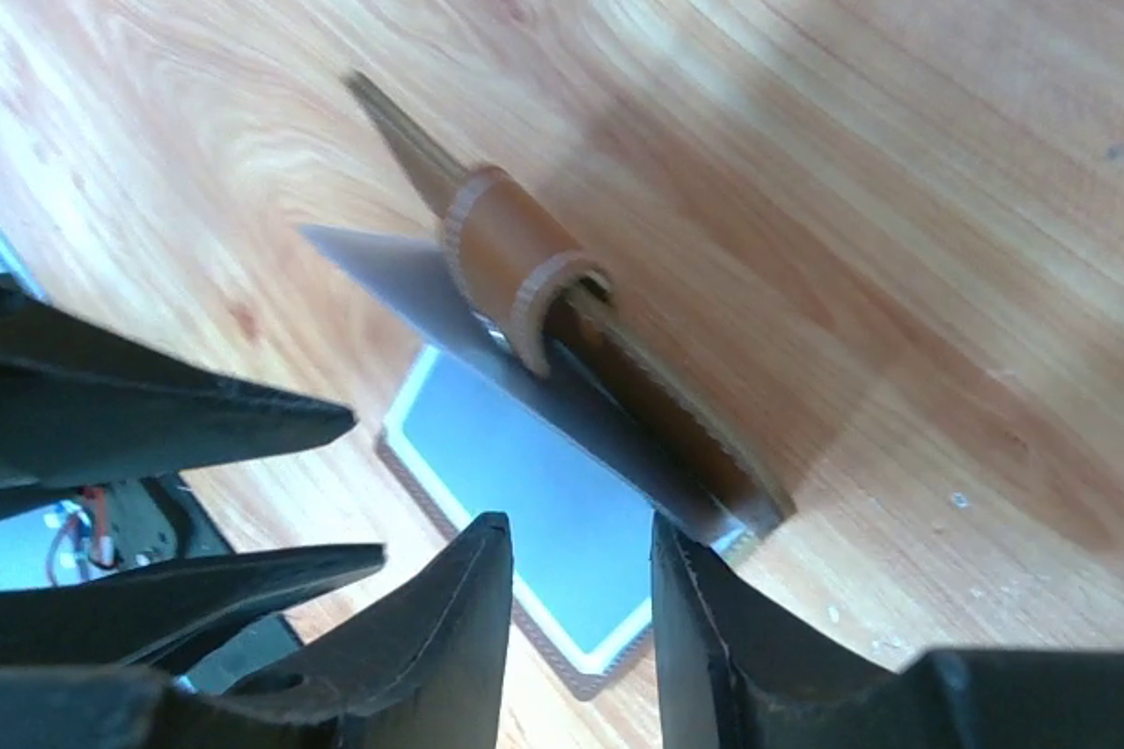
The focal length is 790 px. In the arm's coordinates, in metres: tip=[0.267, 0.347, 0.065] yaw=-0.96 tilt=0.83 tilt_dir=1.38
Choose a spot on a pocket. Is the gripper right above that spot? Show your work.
Pocket: at (535, 504)
Where the gripper would land: (686, 456)
Offset right in the picture: about -0.047 m
Offset up in the picture: about -0.024 m
Picture right, in the arm's axes = (cos(yaw), sin(yaw)) = (cos(-0.96), sin(-0.96)) = (0.574, -0.819)
Picture up, in the arm's axes = (-sin(yaw), cos(yaw)) = (0.819, 0.574)
Move = offset right * picture right + offset up * picture up = -0.047 * (0.574, -0.819) + (-0.024) * (0.819, 0.574) = (-0.047, 0.025) m
Goal = tip + move = (0.267, 0.347) + (-0.047, 0.025) = (0.220, 0.372) m
Distance to move = sqrt((-0.047)^2 + 0.025^2) = 0.053 m
Lined up (within 0.02 m)? 0.053 >= 0.02, so no
